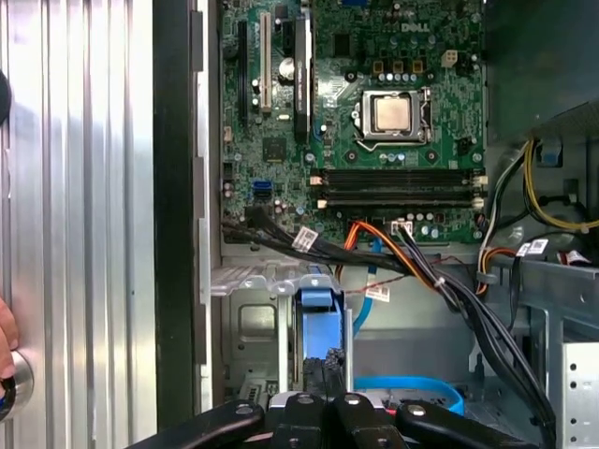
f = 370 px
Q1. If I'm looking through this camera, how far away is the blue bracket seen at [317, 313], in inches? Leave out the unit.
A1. 8.0

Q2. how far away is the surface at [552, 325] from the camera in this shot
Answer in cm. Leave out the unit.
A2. 25.5

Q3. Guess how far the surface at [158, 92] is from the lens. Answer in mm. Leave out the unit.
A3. 184

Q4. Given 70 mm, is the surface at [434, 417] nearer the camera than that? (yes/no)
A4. no

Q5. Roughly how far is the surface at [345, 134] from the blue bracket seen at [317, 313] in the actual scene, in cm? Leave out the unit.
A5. 19.6

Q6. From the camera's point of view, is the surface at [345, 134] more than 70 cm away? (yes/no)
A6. no

